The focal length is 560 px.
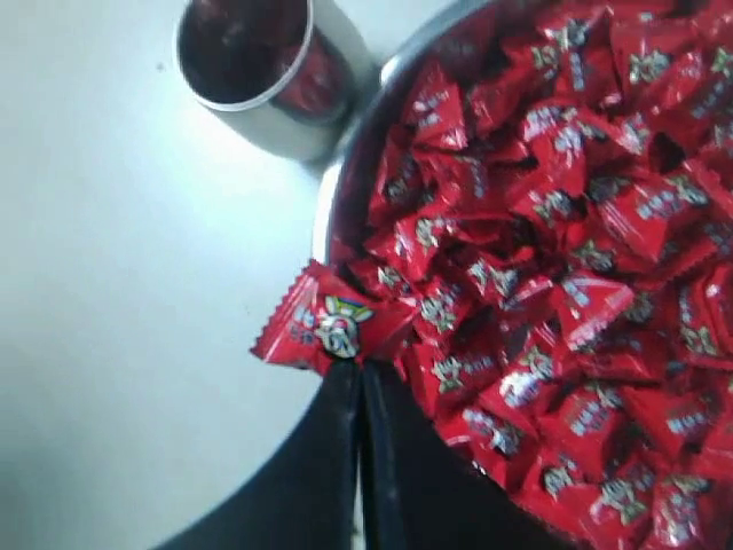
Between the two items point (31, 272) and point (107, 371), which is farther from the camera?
point (31, 272)

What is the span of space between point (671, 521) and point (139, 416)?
0.261 metres

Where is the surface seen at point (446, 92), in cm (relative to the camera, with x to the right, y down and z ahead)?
(3.5, -6.8, 24.2)

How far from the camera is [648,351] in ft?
0.695

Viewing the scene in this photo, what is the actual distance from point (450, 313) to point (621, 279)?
65 mm

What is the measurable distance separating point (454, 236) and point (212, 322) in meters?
0.150

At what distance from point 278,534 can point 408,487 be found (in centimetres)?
1.8

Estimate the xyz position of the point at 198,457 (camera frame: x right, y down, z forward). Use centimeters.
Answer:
(-8.7, 10.9, 29.8)

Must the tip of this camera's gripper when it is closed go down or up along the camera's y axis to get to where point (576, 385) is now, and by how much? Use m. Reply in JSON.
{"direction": "down", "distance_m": 0.021}

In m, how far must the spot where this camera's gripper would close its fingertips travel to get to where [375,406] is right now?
0.026

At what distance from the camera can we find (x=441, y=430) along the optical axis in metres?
0.238

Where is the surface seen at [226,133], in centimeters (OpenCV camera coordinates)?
(-7.9, -6.7, 32.1)

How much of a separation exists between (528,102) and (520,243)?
0.062m

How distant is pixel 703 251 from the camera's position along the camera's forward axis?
20.3cm

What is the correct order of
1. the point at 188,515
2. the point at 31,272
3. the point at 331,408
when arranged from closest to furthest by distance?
the point at 331,408 → the point at 188,515 → the point at 31,272

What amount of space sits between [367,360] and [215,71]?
18.4 centimetres

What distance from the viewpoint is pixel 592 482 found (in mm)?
209

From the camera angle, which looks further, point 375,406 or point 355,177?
point 355,177

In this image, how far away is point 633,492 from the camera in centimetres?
20.3

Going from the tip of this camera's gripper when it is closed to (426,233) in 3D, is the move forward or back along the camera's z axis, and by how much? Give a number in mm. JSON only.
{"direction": "forward", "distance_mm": 113}

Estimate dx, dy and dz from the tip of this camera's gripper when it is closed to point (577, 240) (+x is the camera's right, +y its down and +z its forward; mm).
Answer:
(79, -36, 88)

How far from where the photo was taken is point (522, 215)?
8.98 inches

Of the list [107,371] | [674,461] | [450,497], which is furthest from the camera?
[107,371]

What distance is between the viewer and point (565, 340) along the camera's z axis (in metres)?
0.218

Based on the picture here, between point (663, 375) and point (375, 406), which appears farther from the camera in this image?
point (663, 375)

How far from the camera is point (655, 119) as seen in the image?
214 millimetres

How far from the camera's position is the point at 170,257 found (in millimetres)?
325
